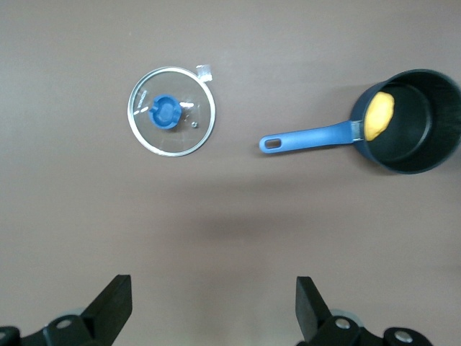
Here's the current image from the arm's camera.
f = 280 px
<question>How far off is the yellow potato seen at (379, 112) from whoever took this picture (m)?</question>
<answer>roughly 0.484 metres</answer>
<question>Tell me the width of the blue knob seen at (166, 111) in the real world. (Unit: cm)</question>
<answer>roughly 5.2 centimetres</answer>
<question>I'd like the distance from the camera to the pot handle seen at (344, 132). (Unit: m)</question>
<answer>roughly 0.463 metres</answer>
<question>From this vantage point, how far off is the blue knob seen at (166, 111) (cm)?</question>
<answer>roughly 50.1 centimetres</answer>
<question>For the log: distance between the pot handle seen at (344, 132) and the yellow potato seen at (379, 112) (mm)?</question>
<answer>roughly 84 millimetres</answer>
